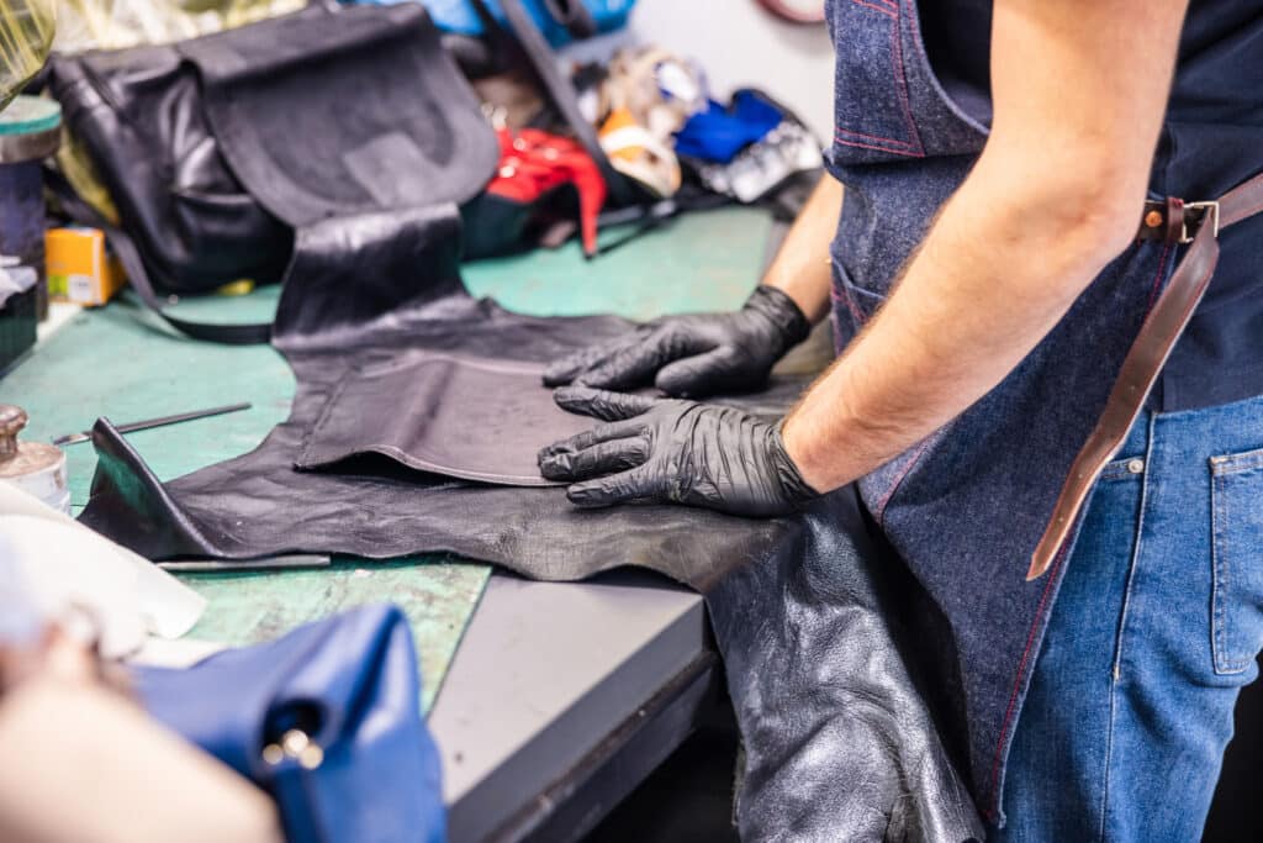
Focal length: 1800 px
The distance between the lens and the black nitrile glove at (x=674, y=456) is 116 cm.
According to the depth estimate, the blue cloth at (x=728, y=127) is 192 cm from the camera.
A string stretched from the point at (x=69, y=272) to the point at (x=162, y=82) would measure 19 cm.
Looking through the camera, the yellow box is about 155 cm away.
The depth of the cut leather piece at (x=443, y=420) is 128 cm.
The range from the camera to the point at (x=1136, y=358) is 109 cm.
